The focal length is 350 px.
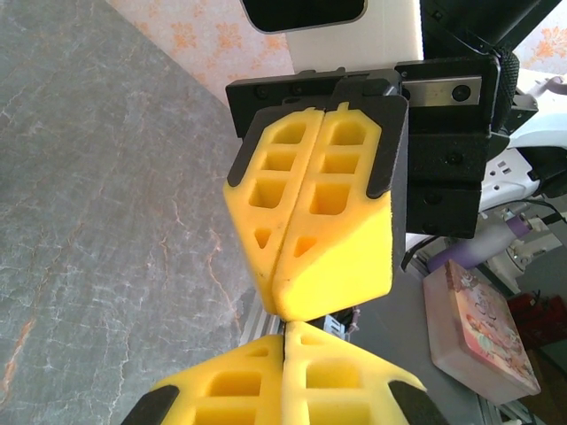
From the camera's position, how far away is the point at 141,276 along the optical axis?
14.84 inches

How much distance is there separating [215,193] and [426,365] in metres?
0.50

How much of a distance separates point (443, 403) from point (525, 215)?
476 millimetres

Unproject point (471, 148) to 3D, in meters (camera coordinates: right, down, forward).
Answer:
(0.069, -0.023, 0.124)

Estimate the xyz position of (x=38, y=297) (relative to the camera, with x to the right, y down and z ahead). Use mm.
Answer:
(-211, 74, 302)

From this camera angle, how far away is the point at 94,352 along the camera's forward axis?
0.31m

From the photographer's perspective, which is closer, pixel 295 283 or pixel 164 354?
pixel 295 283

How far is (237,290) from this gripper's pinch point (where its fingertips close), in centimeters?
37.2

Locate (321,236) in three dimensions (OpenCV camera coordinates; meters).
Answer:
(0.010, 0.006, 0.085)

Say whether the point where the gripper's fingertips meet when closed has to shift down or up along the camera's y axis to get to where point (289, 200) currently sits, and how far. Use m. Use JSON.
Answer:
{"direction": "up", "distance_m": 0.038}

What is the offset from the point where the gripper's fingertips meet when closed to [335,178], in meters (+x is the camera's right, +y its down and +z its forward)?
(0.014, -0.044, 0.001)

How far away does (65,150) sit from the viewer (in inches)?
15.87

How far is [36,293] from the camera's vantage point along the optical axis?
11.93 inches

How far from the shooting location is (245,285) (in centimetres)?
46.8

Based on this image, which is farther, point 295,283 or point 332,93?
point 332,93

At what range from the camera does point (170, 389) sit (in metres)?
0.06

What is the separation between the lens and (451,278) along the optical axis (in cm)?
73.4

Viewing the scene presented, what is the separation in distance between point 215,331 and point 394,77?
0.35 m

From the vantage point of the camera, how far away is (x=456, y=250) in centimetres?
85.5

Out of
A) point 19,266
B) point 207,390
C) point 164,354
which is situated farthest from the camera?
point 164,354

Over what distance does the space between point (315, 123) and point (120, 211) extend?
1.174 ft

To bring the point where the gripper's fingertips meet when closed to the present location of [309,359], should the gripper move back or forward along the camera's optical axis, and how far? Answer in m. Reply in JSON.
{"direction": "back", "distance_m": 0.021}

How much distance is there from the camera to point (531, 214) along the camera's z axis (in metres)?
0.80

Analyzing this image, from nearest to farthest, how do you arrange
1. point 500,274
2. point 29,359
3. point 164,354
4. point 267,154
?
point 267,154 → point 29,359 → point 164,354 → point 500,274

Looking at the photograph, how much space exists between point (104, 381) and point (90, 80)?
40.7 cm

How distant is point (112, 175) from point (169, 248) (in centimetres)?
11.4

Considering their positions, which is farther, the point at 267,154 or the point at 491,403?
the point at 491,403
